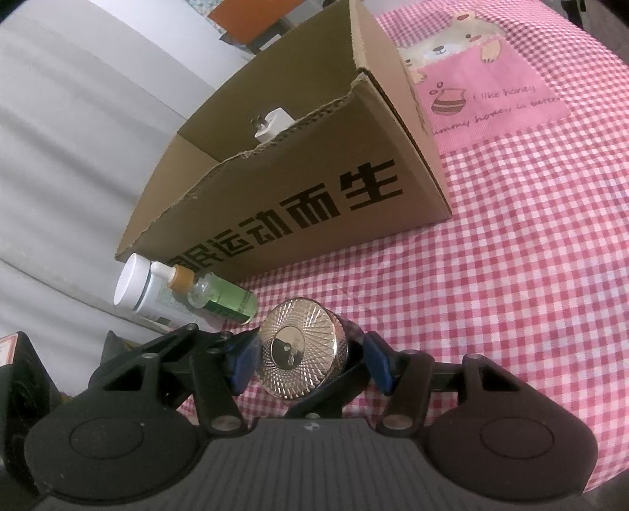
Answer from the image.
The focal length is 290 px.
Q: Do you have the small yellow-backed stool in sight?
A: No
Q: Checking: how far is the open cardboard box located at (x=298, y=204) from my camera right now? Report lengths in centimeters.
A: 17.8
Q: farther from camera: the surface at (x=295, y=92) than the green dropper bottle?
A: Yes
Q: Determine whether the white cylindrical container is located at a distance greater than 50 centimetres from the camera.
A: No
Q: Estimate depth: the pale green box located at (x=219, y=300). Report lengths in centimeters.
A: No pale green box in view
Q: What's the distance to the surface at (x=225, y=240) from the camera position? Report lengths in centimeters.
A: 22.5
